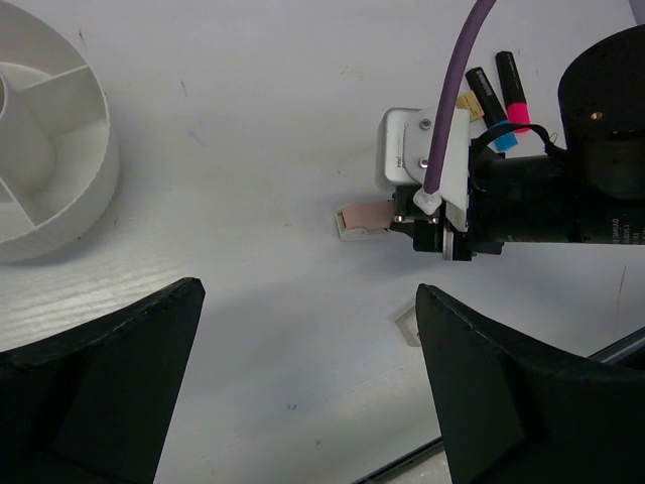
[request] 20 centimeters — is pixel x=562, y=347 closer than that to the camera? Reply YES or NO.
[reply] NO
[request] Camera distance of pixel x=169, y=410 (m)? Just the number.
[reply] 0.123
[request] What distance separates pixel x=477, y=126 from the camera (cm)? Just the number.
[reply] 47.3
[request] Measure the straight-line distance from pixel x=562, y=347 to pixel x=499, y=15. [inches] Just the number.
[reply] 17.1
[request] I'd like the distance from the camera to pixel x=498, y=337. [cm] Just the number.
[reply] 9.0
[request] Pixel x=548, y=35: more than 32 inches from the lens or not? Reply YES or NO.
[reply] NO
